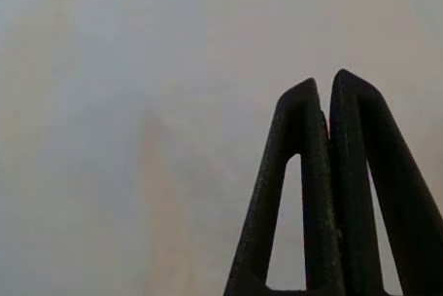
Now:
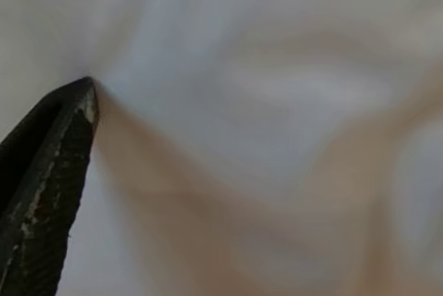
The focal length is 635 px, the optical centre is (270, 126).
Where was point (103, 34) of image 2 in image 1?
out of view
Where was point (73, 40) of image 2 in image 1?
out of view
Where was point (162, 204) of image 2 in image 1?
out of view
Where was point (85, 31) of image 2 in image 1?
out of view
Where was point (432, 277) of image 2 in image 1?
out of view
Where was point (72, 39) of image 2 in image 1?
out of view
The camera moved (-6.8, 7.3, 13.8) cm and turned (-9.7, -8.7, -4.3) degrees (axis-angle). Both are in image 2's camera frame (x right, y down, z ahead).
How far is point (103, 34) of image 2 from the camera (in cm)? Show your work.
Match in image 1: out of view, so can't triangulate
Depth ≈ 13.4 cm
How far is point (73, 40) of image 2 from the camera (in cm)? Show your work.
Match in image 1: out of view, so can't triangulate
Depth ≈ 13.6 cm
